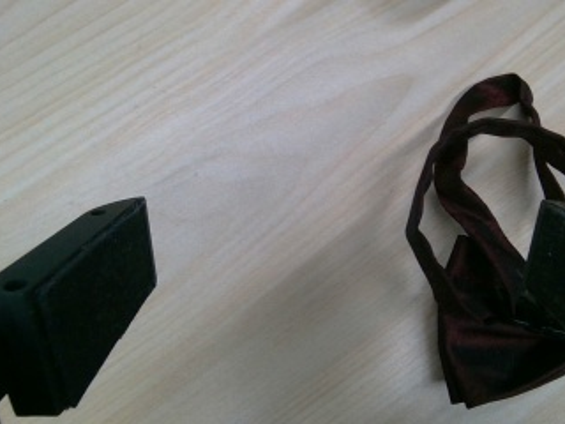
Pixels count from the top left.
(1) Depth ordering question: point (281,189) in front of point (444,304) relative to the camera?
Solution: no
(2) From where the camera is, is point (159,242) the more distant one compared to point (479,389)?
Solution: yes
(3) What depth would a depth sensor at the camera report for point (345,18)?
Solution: 165mm
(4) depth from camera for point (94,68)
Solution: 171mm
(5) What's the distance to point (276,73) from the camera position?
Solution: 164mm
